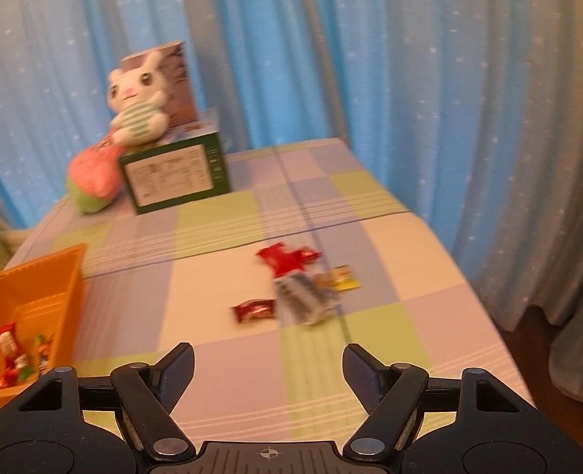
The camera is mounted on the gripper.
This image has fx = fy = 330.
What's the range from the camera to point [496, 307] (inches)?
45.4
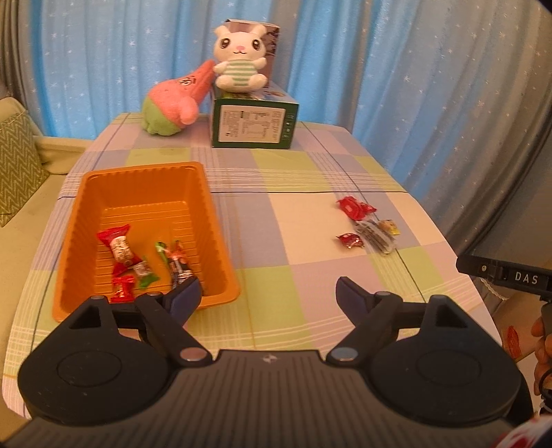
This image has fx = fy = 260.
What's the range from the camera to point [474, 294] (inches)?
15.0
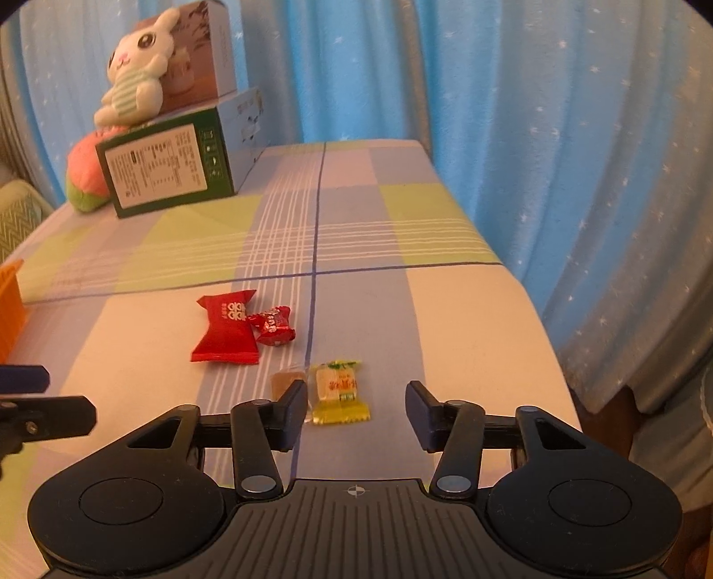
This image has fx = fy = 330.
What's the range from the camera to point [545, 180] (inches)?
21.5
